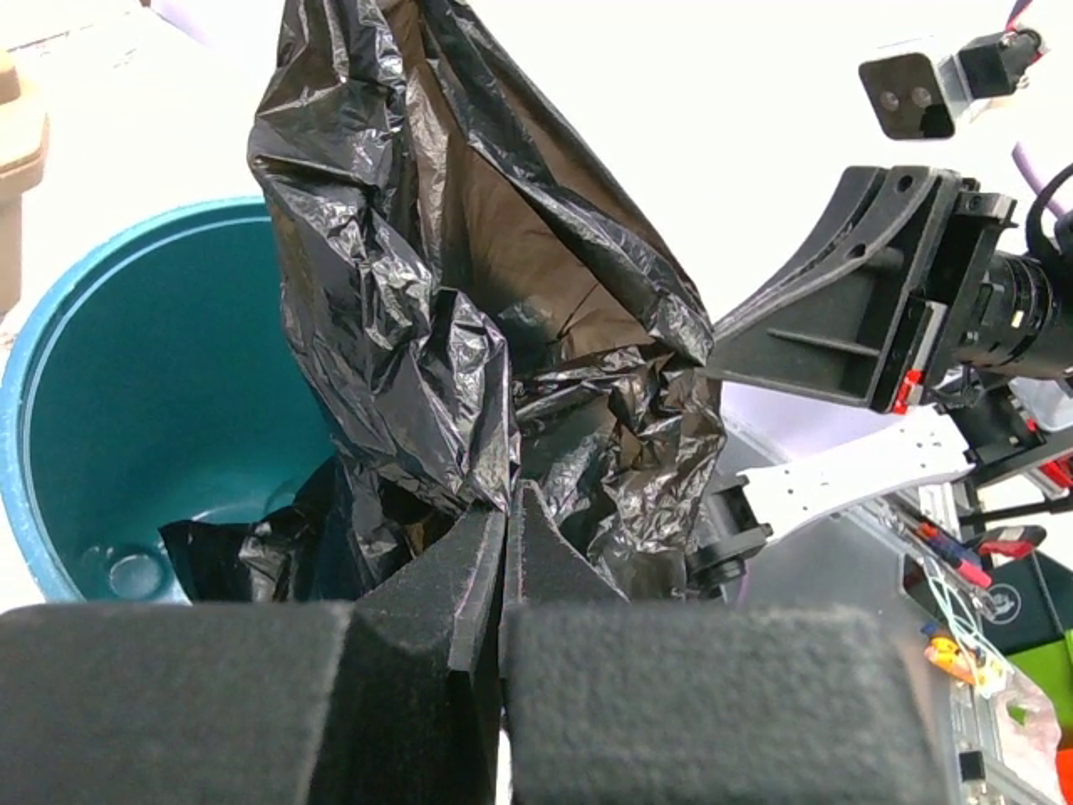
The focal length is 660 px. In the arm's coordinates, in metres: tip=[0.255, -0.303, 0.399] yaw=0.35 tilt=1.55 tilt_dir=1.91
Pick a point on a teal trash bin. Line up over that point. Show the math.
Teal trash bin: at (158, 403)
Where the gripper would land: (244, 767)
Offset right in the picture ≈ -0.107 m
Offset up in the picture ≈ 0.149 m
Picture right, in the arm's axes = (cos(yaw), sin(yaw)) = (cos(0.35), sin(0.35)) = (0.939, 0.343)
Picture up, in the arm's axes = (-sin(yaw), cos(yaw)) = (-0.343, 0.939)
Move = offset right × picture right + offset up × picture up = -0.107 × (0.939, 0.343) + 0.149 × (-0.343, 0.939) = (-0.152, 0.103) m
New position = tip + move = (0.255, -0.303) + (-0.152, 0.103) = (0.103, -0.200) m
Length of the move = √((-0.152)² + 0.103²) = 0.184 m
Lined up to begin with (within 0.02 m)? 0.184 ≥ 0.02, so no
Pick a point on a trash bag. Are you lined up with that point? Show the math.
Trash bag: at (386, 171)
Where the gripper would land: (244, 767)
Offset right in the picture ≈ -0.048 m, after correcting for the viewing angle (in raw pixels, the point is right of the landing spot)
Offset up in the picture ≈ 0.046 m
Picture right, in the arm's axes = (cos(yaw), sin(yaw)) = (cos(0.35), sin(0.35)) = (0.939, 0.343)
Picture up, in the arm's axes = (-sin(yaw), cos(yaw)) = (-0.343, 0.939)
Move = offset right × picture right + offset up × picture up = -0.048 × (0.939, 0.343) + 0.046 × (-0.343, 0.939) = (-0.061, 0.027) m
New position = tip + move = (0.255, -0.303) + (-0.061, 0.027) = (0.194, -0.276) m
Length of the move = √((-0.061)² + 0.027²) = 0.067 m
Lined up (within 0.02 m)? 0.067 ≥ 0.02, so no
